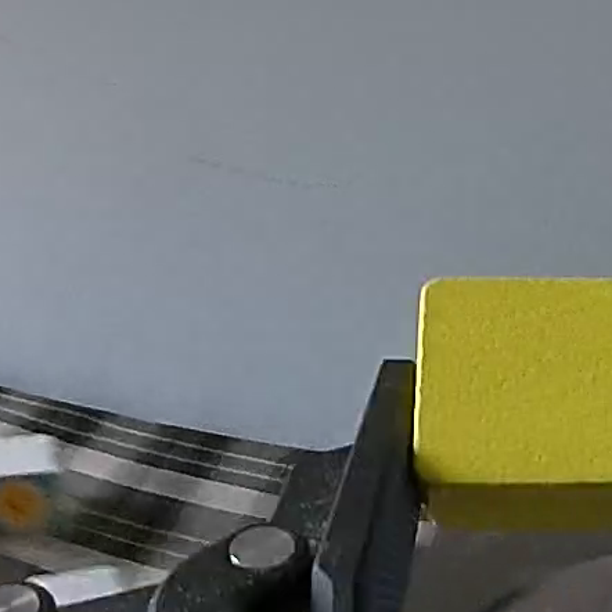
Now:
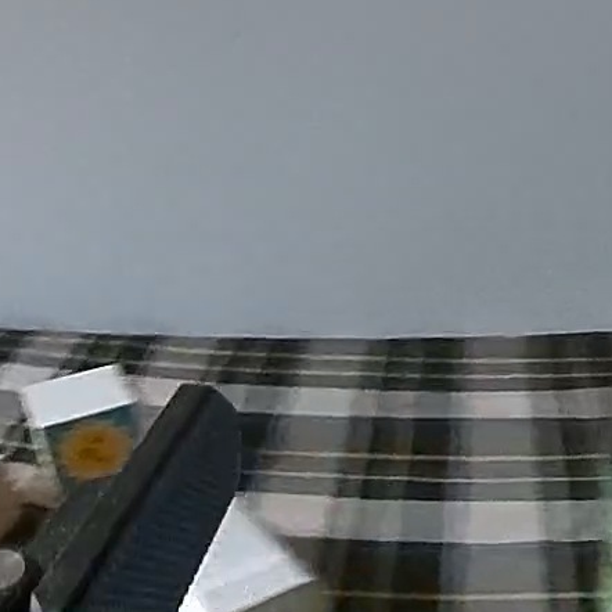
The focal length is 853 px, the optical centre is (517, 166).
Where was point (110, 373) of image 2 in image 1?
[47, 440]
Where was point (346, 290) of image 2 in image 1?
[274, 400]
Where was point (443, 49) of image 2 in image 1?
[376, 199]
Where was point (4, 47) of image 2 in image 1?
[2, 138]
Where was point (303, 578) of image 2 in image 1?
out of view
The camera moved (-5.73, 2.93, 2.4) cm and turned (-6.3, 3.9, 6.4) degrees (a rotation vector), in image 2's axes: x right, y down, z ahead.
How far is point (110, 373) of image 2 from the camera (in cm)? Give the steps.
In image 1: (47, 440)
Lens distortion: too large to triangulate
Depth ~ 27.4 cm
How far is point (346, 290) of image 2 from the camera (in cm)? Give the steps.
In image 1: (274, 400)
Lens distortion: too large to triangulate
Depth ~ 36.5 cm
